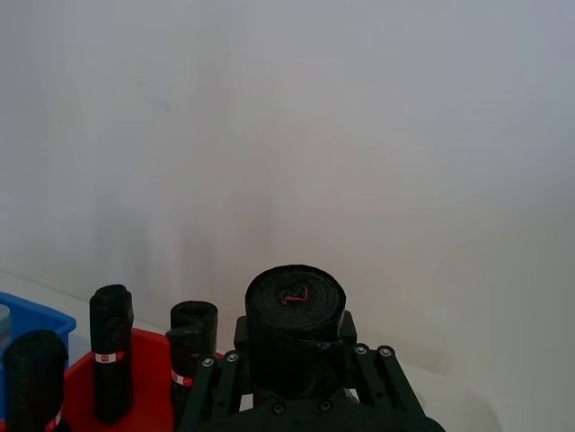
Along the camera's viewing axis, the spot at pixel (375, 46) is 38.1 cm out.
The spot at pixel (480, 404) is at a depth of 36.2 cm.
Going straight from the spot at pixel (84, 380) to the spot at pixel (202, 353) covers 15.3 cm.
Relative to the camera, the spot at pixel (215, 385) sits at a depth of 13.3 cm.
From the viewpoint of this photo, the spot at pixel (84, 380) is 38.7 cm away.
